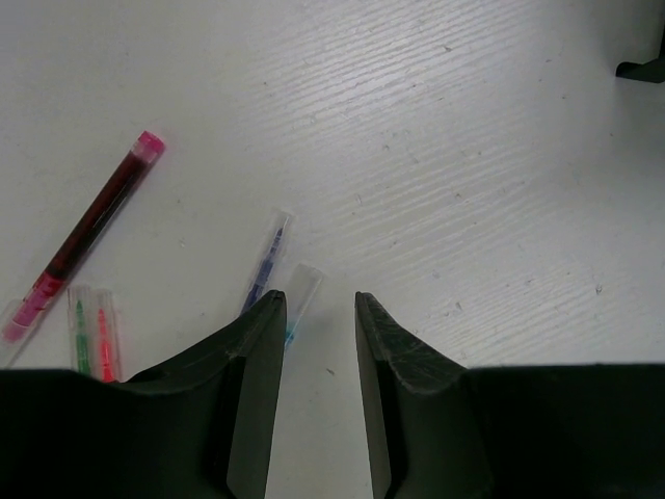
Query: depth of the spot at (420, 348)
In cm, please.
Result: 9.1 cm
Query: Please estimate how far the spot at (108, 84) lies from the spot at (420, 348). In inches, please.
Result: 6.7 in
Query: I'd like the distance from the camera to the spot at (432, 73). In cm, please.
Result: 17.6 cm
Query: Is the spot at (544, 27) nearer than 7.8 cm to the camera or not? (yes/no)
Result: no
